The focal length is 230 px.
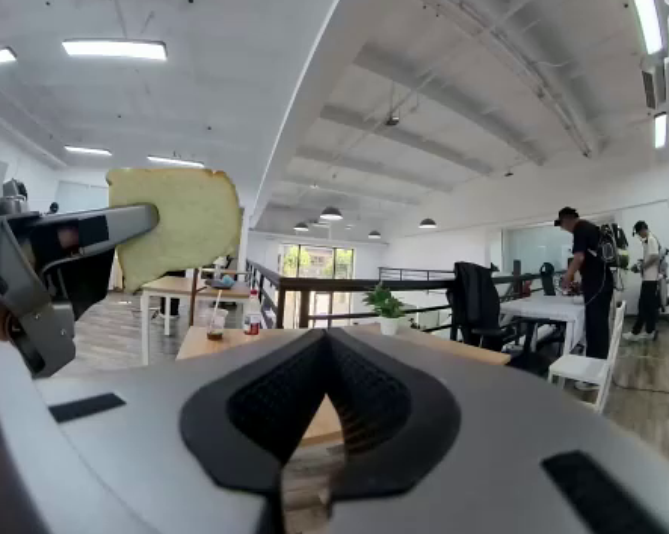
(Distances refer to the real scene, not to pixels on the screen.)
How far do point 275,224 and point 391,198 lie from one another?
12.008 feet

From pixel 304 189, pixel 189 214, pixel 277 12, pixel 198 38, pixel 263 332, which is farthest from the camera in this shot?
pixel 304 189

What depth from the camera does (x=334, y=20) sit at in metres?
0.617

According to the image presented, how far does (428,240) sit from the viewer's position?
6.965m

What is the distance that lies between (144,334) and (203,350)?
58.55 inches

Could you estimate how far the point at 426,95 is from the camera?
2.478 meters

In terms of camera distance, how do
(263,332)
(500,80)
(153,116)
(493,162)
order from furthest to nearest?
(493,162), (153,116), (500,80), (263,332)

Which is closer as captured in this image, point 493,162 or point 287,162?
point 287,162

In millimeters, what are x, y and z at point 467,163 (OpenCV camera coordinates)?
(3229, -2338, 4663)

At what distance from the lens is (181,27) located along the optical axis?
4.692 ft

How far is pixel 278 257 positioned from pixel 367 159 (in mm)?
3541

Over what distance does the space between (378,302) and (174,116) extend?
5050 mm

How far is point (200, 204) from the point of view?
0.194 m

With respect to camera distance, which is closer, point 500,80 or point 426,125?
point 500,80

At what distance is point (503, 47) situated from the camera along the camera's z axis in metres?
1.318

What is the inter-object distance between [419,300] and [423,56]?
6863 mm

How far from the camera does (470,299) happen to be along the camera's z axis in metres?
1.655

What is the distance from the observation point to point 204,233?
205mm

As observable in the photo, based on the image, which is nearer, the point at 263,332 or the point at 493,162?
the point at 263,332

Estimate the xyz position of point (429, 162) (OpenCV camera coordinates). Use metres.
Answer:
(2.354, -2.462, 4.929)

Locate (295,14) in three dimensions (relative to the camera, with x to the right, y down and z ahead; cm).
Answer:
(-39.4, -258.4, 145.4)

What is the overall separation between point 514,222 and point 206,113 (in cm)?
744.0

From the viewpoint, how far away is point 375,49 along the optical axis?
1.913 meters
